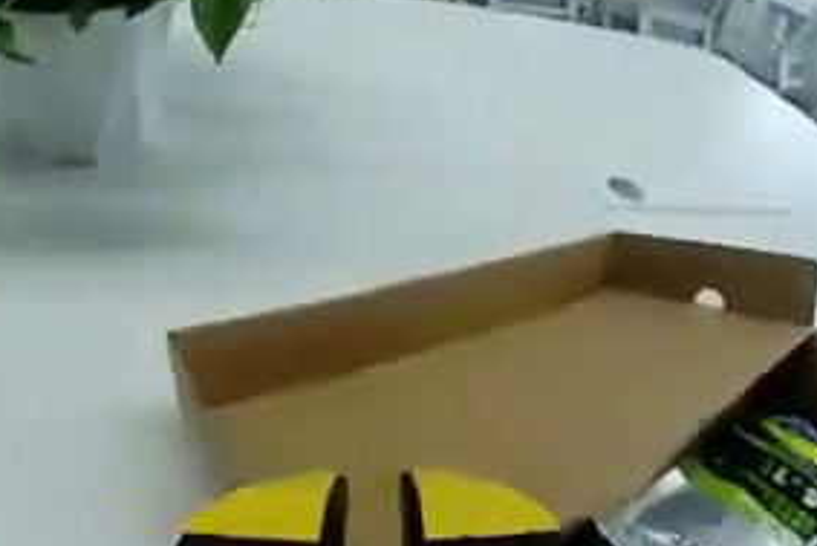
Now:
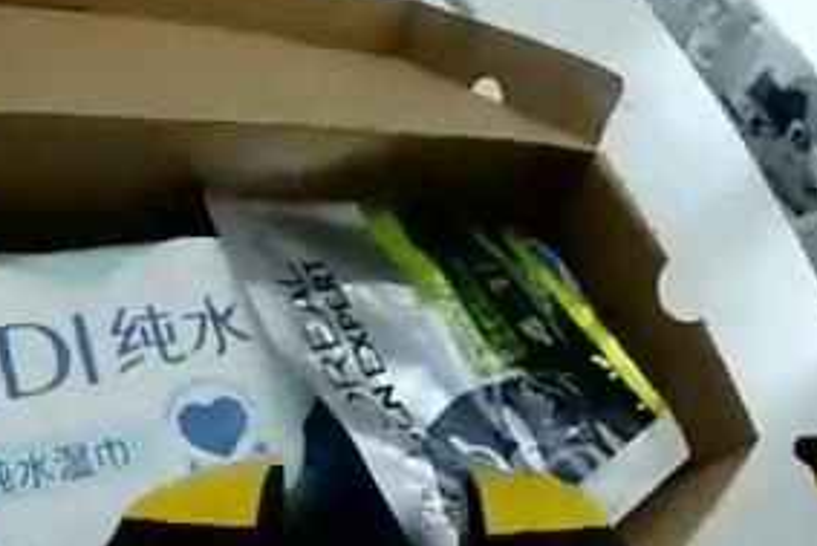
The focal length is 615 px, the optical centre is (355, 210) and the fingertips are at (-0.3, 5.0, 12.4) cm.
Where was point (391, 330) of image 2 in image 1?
out of view
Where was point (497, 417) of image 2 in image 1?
out of view
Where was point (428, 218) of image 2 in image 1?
[717, 447]
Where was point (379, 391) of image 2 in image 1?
out of view
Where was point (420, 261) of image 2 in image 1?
[729, 489]
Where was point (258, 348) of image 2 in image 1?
out of view
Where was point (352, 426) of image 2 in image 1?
out of view
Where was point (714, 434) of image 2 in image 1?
out of view
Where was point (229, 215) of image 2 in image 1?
[618, 532]
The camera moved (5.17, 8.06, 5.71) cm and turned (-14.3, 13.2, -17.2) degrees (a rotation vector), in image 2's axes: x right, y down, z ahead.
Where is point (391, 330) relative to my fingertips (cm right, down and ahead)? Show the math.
In image 1: out of view, so can't triangulate
Estimated depth ≈ 16.7 cm
Right of the camera = (x − centre x) × depth ÷ focal length = (391 − 355) × 16.7 ÷ 615 = 1.0 cm
Down from the camera = (y − centre y) × depth ÷ focal length = (330 − 210) × 16.7 ÷ 615 = 3.3 cm
Offset = (right, down, depth) − fingertips = (1.0, 3.3, 16.7) − (-0.3, 5.0, 12.4) = (1.3, -1.7, 4.3) cm
Between the fingers? no
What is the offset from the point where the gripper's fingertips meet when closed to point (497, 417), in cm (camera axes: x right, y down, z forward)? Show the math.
In image 1: out of view, so can't triangulate
Estimated depth ≈ 16.4 cm
Right of the camera ≈ 4.0 cm
Down from the camera ≈ 5.9 cm
Offset = (right, down, depth) − fingertips = (4.0, 5.9, 16.4) − (-0.3, 5.0, 12.4) = (4.3, 0.9, 4.0) cm
Between the fingers? no
